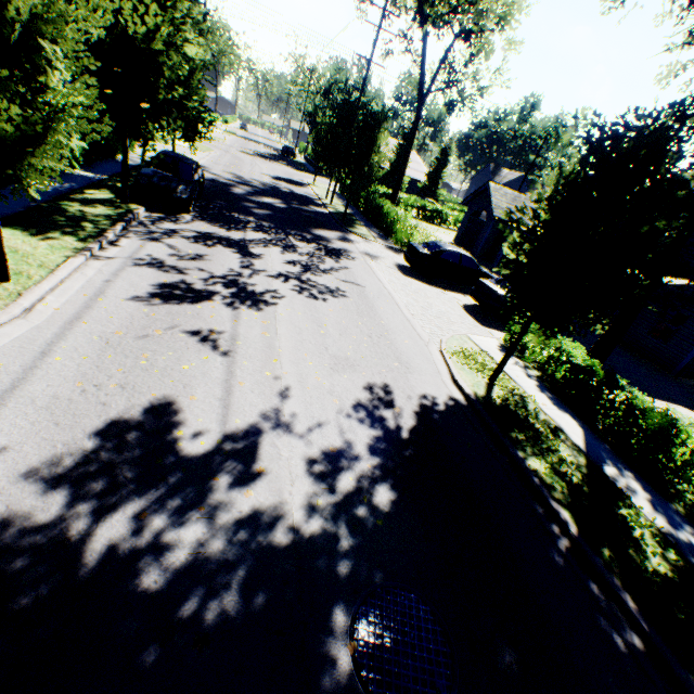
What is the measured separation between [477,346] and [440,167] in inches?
2017

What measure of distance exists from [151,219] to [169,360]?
26.9ft

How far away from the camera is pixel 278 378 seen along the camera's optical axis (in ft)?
21.4

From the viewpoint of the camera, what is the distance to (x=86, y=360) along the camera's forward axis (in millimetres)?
5414

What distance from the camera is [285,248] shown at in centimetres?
1369

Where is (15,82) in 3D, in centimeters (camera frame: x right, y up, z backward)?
(-435, 347, -456)

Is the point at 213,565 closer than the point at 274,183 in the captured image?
Yes

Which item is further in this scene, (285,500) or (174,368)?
(174,368)

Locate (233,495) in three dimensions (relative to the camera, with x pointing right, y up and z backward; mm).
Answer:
(-1402, -1831, -4293)

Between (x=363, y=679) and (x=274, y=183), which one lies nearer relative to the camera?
(x=363, y=679)

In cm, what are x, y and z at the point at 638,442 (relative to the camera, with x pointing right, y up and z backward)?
(660, -217, -786)

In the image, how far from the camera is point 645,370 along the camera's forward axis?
15047 millimetres

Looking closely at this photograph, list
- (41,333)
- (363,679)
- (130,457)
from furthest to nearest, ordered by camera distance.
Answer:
(41,333) > (130,457) > (363,679)

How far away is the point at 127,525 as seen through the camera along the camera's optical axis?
3639 mm

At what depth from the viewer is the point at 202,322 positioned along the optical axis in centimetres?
738

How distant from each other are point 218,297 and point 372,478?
5.82 meters

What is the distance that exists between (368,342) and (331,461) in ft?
14.0

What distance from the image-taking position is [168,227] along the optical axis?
11.7 meters

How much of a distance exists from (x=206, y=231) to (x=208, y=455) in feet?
33.4

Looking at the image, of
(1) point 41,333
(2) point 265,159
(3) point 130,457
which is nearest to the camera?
(3) point 130,457

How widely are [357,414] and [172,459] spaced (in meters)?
3.10

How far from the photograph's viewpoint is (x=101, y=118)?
1073 centimetres

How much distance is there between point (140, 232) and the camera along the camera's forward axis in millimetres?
10539
